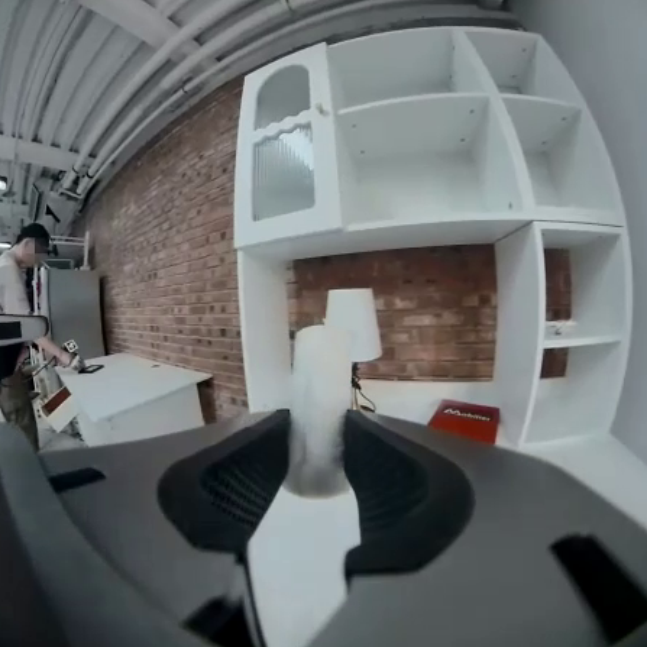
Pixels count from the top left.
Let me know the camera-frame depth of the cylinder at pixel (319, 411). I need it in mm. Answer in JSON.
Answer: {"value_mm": 100}
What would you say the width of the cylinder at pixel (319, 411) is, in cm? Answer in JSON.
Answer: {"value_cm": 2.8}
